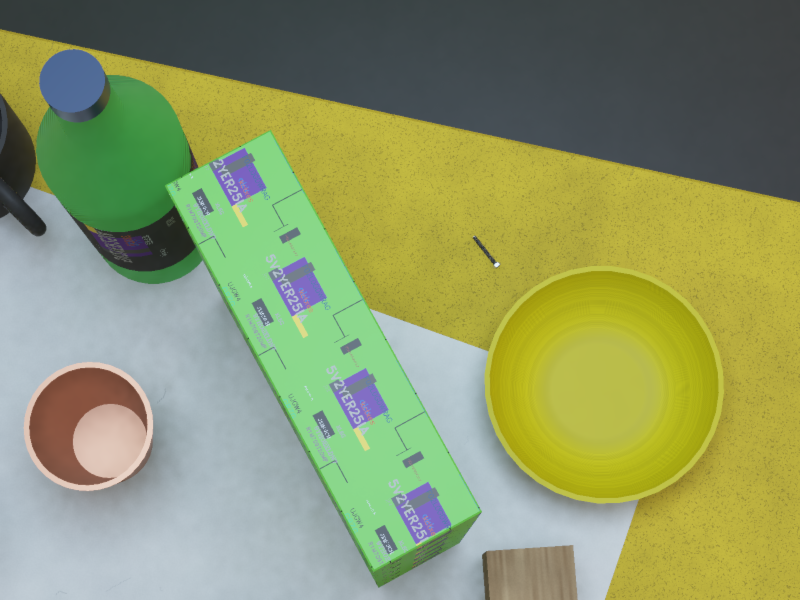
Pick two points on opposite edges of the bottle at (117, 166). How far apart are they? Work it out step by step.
Physical size ≈ 7.4 cm
Edge pixels: (64, 207), (178, 120)
Size in pixels = √((178 - 64)² + (207 - 120)²) = 143 px
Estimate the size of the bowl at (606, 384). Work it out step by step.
Physical size ≈ 13.9 cm
Edge pixels: (485, 384), (723, 384)
Size in pixels = 723 - 485 = 238 px
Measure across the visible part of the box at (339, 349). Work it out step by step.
Physical size ≈ 5.6 cm
Edge pixels: (270, 387), (379, 328)
Size in pixels = √((379 - 270)² + (387 - 328)²) = 124 px
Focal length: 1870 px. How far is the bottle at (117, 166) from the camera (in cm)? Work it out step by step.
Distance from the camera = focal length · physical size / size in pixels = 1870 · 7.4 / 143 = 96.8 cm
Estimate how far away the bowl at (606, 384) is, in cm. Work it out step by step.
Distance from the camera = focal length · physical size / size in pixels = 1870 · 13.9 / 238 = 109.2 cm
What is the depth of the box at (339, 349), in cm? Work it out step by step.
Distance from the camera = focal length · physical size / size in pixels = 1870 · 5.6 / 124 = 84.5 cm
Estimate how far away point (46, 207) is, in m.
1.15
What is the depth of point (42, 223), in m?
1.10
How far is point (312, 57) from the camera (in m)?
2.14
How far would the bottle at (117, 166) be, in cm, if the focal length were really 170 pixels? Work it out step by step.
Distance from the camera = focal length · physical size / size in pixels = 170 · 7.4 / 143 = 8.8 cm
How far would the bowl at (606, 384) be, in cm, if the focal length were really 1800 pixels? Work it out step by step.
Distance from the camera = focal length · physical size / size in pixels = 1800 · 13.9 / 238 = 105.1 cm
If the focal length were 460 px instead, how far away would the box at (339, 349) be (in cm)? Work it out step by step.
Distance from the camera = focal length · physical size / size in pixels = 460 · 5.6 / 124 = 20.8 cm
